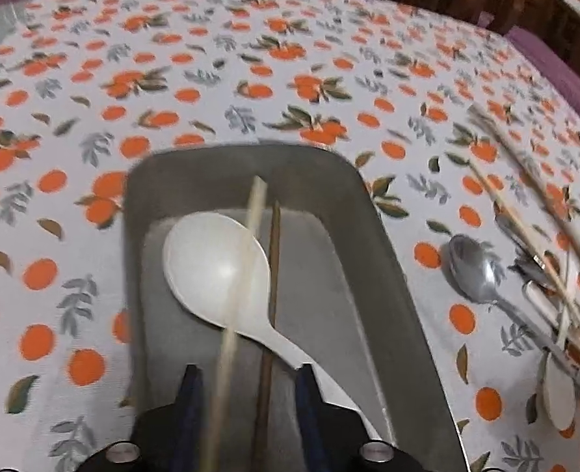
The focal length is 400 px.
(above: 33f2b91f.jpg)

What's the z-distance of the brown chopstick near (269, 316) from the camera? Somewhere near 20.7 centimeters.
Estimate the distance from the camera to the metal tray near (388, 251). 18.9 centimeters, roughly.
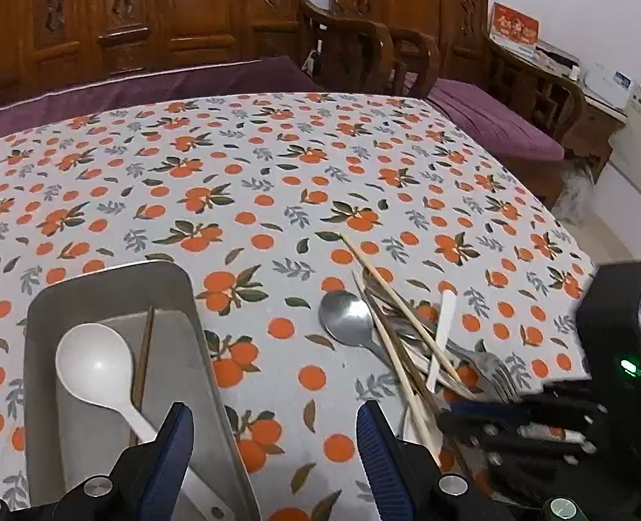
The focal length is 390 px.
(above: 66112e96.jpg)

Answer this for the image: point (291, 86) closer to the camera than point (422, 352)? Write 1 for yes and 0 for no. 0
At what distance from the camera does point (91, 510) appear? I'd estimate 5.8 centimeters.
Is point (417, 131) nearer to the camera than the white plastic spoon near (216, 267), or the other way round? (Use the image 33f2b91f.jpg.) That would be the white plastic spoon near (216, 267).
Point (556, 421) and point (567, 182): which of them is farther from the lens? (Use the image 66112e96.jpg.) That's point (567, 182).
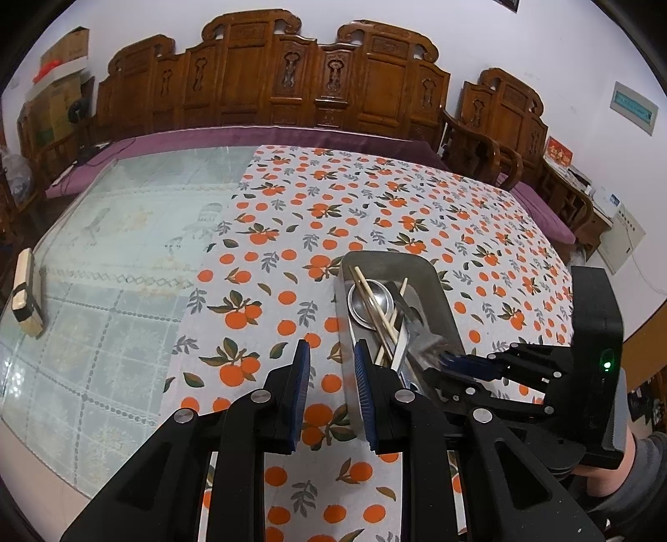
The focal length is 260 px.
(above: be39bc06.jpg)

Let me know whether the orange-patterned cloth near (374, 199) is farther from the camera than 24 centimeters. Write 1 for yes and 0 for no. 1
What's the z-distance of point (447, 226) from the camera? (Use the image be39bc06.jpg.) I'd say 47.4 centimeters.
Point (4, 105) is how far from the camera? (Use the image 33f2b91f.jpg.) The camera is 27.7 centimeters from point (4, 105).
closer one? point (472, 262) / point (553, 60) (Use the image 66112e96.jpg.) Point (472, 262) is closer to the camera.
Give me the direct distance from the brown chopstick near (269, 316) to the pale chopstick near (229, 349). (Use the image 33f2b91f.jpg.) About 2.8 centimeters.
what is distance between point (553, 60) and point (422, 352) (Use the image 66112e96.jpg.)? Roughly 181.7 centimeters.
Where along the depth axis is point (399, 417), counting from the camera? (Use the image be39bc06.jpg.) Around 7.6 centimeters.
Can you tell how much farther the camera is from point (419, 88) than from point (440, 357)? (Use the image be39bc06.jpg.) Depth difference is 76.4 centimeters.
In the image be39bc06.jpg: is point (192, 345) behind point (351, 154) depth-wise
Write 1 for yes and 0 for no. 0
